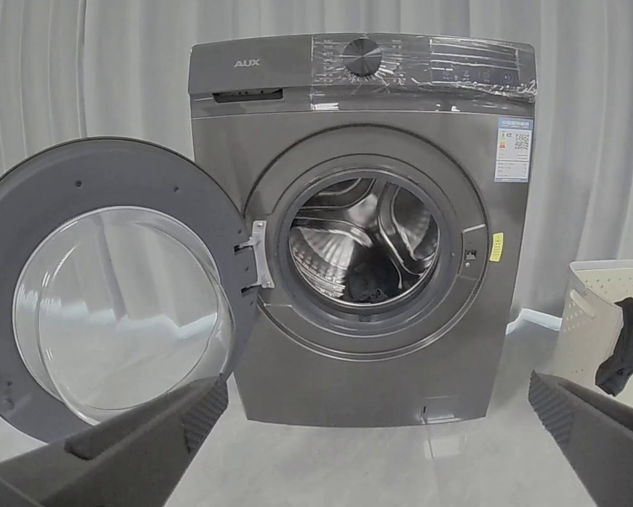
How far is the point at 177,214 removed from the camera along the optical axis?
0.450m

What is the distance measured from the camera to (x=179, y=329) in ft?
1.607

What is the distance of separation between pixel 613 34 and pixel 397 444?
1360mm

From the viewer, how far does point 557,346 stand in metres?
0.753

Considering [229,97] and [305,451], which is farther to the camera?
[305,451]

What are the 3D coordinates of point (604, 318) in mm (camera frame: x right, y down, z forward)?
(616, 162, 534)

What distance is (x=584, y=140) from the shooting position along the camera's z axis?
2.517 ft

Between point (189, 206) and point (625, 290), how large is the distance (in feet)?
3.675

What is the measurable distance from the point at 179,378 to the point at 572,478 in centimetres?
81.7

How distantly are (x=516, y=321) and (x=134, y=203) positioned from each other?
1.227 metres

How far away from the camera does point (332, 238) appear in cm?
89.0

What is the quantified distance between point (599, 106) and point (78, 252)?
1.285m

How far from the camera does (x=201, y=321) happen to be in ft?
1.574

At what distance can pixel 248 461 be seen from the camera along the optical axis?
0.697m

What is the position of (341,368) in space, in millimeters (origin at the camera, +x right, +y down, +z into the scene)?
(48, 246, 679)

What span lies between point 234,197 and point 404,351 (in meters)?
0.448

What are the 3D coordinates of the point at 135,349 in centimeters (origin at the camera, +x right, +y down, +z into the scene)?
(-26.8, 14.3, 45.0)

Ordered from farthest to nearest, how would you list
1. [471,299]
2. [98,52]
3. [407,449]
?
[98,52], [407,449], [471,299]

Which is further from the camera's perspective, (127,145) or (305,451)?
(305,451)

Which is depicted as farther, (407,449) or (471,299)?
(407,449)

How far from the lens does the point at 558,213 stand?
90.2 cm

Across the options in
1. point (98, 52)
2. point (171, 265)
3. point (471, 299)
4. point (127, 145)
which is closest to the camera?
point (127, 145)

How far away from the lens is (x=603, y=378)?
521 millimetres
